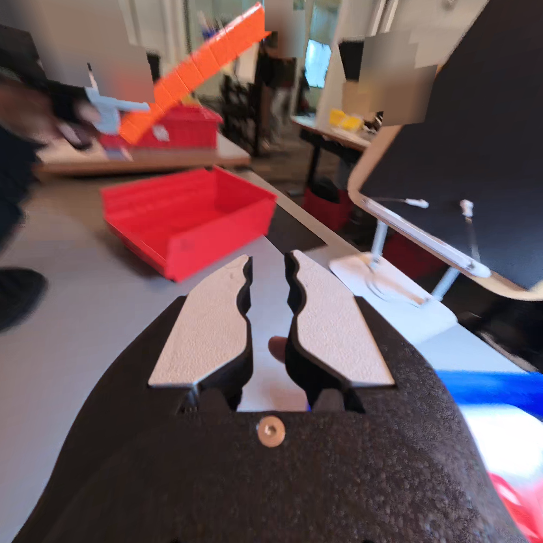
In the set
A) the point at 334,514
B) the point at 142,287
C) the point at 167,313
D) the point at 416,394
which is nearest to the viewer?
the point at 334,514

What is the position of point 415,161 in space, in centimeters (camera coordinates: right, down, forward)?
(23.4, -17.9, 37.1)

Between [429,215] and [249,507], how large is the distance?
1.362 ft

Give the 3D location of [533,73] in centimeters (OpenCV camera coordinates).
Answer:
(32.4, -24.4, 28.2)

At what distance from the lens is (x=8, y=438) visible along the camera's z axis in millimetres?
233

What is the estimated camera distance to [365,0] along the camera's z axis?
373.4cm

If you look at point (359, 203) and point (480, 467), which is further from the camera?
point (359, 203)

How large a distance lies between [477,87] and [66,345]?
67.3cm

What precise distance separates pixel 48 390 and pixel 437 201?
1.885 feet

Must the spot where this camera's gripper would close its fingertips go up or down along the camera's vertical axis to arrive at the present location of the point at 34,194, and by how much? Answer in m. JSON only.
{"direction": "up", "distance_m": 0.185}

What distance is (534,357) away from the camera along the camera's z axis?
4.313 ft

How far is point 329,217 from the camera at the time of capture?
2057mm

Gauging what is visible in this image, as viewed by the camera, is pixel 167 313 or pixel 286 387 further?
pixel 286 387

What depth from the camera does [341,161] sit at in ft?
7.290

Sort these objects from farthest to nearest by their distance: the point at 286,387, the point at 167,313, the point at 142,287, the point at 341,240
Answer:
1. the point at 341,240
2. the point at 142,287
3. the point at 286,387
4. the point at 167,313

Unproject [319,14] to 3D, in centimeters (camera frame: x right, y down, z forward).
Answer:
(89.1, -480.3, 425.9)

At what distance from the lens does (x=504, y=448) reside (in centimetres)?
22.0

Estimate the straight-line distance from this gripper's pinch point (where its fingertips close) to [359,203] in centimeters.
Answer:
36.1

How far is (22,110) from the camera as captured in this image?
25.1cm

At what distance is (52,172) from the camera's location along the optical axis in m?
0.613

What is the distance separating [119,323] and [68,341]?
0.202ft

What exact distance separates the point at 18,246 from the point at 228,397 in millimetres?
598

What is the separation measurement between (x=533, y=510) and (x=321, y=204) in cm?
203.3

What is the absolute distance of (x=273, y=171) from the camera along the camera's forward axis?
3179mm

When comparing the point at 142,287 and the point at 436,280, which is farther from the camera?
the point at 436,280

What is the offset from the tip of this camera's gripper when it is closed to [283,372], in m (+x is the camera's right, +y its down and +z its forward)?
(0.017, 0.152, 0.181)

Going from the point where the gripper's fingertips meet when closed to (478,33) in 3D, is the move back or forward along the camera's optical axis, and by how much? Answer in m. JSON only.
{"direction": "forward", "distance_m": 0.181}
